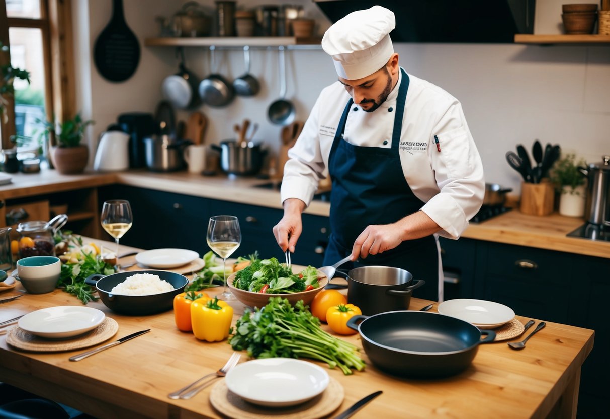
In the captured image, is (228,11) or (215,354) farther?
(228,11)

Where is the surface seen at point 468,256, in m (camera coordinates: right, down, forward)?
(0.72, 0.21, 2.85)

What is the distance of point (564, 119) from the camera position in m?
3.14

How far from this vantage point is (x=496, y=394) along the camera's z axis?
1.28 m

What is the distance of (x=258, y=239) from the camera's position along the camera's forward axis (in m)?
3.49

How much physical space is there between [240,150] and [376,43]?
2053 mm

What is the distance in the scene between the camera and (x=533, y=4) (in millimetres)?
3053

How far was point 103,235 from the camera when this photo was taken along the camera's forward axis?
158 inches

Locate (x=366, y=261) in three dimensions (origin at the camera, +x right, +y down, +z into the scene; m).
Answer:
(0.21, 0.18, 2.23)

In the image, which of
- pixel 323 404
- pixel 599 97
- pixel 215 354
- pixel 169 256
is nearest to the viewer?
pixel 323 404

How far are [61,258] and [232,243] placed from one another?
683mm

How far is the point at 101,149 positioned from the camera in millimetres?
4055

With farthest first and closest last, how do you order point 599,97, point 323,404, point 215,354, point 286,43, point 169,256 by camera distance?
1. point 286,43
2. point 599,97
3. point 169,256
4. point 215,354
5. point 323,404

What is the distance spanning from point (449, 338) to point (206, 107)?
10.8 ft

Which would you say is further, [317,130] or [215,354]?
[317,130]

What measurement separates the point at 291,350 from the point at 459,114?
110 cm

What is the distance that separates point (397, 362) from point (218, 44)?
3043mm

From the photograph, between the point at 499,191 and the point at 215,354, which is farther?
the point at 499,191

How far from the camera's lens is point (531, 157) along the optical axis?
326 cm

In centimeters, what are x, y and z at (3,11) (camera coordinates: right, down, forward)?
(-177, -116, 379)

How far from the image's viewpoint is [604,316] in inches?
102

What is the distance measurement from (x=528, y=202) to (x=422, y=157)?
1191 millimetres

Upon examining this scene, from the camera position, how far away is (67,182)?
12.1 ft
